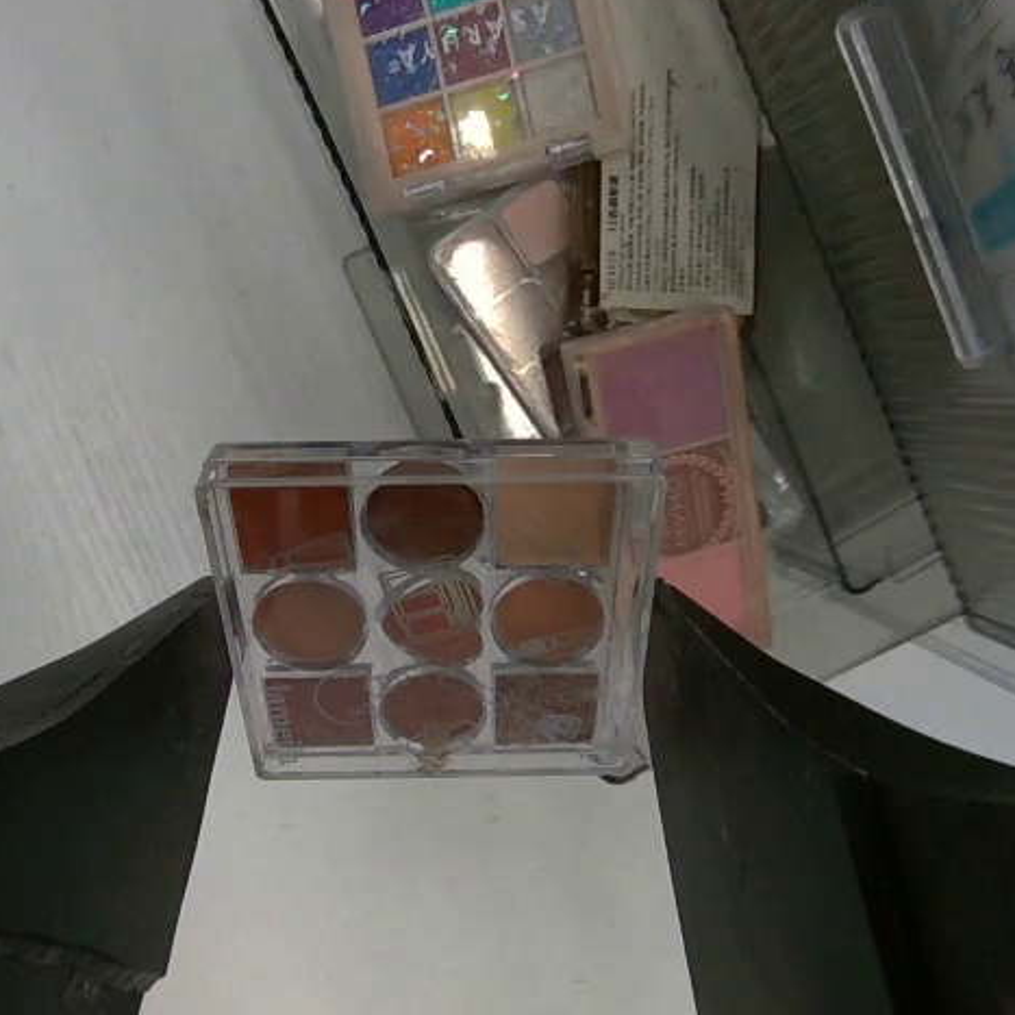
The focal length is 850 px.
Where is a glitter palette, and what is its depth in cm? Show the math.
Location: (483, 81)
Edges: (349, 94), (609, 42)
Span in the image = sqrt((609 - 349)**2 + (94 - 42)**2) = 265 px
Real span ~ 6.9 cm
Distance from the camera = focal length * real span / span in the image = 850 * 6.9 / 265 = 22.1 cm
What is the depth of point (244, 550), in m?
0.136
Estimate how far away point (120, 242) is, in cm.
28.9
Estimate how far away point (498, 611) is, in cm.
14.2
